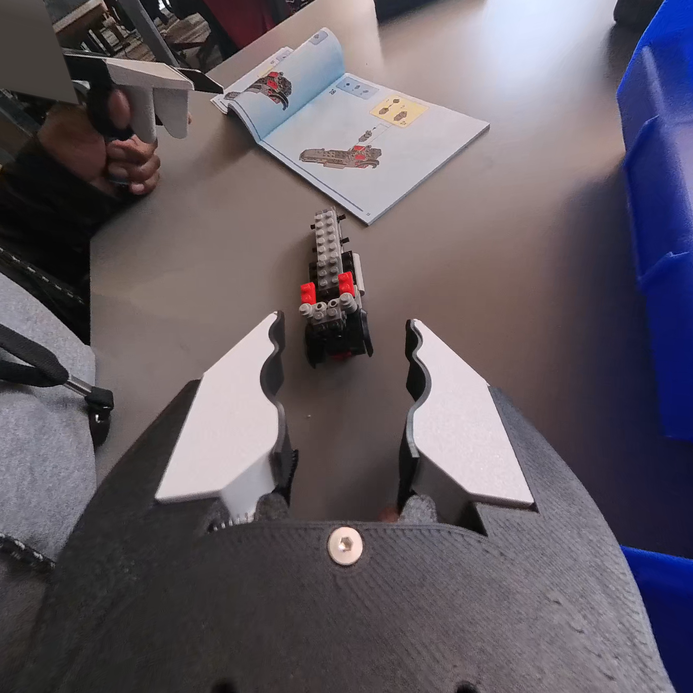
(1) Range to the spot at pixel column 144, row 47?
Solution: 355.9 cm.
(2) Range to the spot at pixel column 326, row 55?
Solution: 29.6 cm.
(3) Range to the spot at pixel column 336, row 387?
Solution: 17.5 cm.
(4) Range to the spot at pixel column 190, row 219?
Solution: 29.6 cm.
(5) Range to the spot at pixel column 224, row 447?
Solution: 7.1 cm.
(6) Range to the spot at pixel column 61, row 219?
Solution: 32.1 cm.
